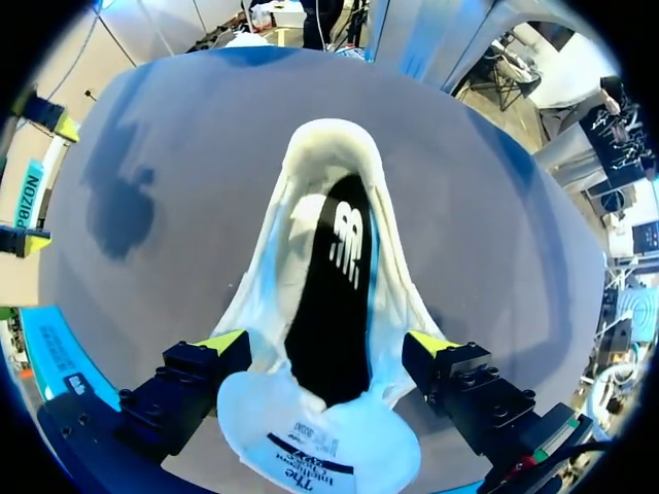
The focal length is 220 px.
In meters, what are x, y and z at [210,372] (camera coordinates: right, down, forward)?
(-0.043, 0.044, 0.062)

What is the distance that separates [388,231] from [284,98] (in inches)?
9.01

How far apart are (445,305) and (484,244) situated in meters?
0.089

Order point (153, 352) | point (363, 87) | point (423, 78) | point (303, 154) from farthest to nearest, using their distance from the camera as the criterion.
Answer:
1. point (423, 78)
2. point (363, 87)
3. point (153, 352)
4. point (303, 154)

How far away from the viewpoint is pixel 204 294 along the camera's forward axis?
19.5 cm

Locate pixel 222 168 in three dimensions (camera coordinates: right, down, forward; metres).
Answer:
(-0.116, -0.093, 0.209)

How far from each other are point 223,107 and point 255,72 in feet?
0.259

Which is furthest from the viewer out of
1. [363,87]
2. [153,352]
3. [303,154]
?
[363,87]

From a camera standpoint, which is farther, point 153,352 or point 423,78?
point 423,78

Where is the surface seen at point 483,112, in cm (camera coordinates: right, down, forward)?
(123.0, -110.3, 112.2)

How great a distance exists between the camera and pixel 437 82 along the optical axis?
0.446 meters

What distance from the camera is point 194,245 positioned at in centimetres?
20.0

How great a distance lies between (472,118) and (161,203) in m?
0.444

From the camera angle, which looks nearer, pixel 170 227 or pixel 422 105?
pixel 170 227

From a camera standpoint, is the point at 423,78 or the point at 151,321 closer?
the point at 151,321

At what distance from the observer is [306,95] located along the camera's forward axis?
0.727 feet

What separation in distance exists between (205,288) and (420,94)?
0.368m

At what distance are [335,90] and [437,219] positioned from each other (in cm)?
20.4

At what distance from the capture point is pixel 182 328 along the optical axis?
0.623ft

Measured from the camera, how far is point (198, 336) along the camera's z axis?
19.0 centimetres

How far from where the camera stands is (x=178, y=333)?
18.9 centimetres

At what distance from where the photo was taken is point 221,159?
21.0 centimetres

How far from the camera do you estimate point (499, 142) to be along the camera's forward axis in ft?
0.744
